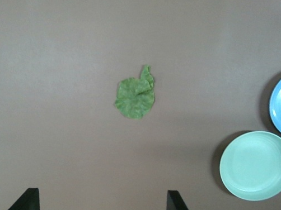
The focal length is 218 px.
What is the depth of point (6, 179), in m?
0.65
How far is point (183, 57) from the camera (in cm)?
58.6
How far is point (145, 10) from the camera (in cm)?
57.4
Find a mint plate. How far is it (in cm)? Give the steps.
Pixel: (256, 165)
Endpoints: (256, 131), (256, 200)
Size in the image = 200 − 131 = 69 px
Actual size ≈ 19.7 cm
Depth = focal length × actual size ÷ size in the image = 218 × 19.7 ÷ 69 = 62.2 cm
